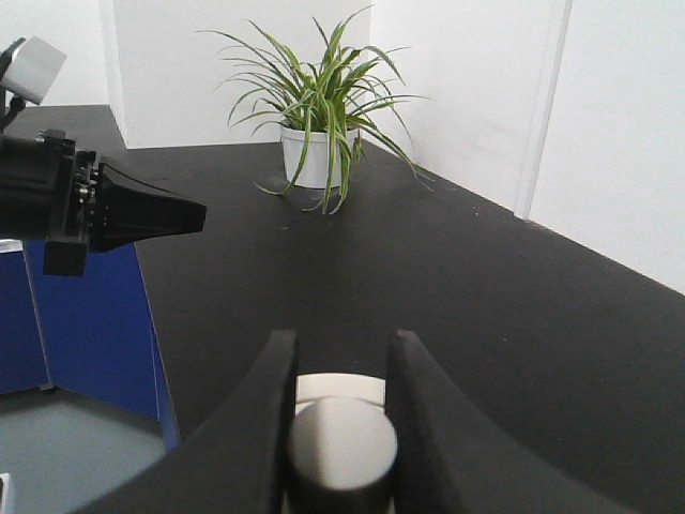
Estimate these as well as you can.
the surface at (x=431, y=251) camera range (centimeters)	91.9
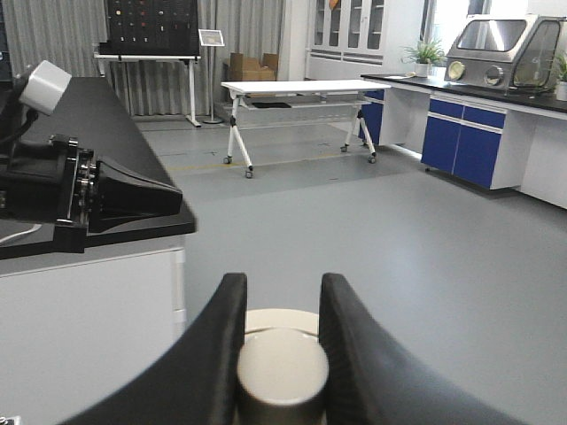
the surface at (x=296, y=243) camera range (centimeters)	255.1
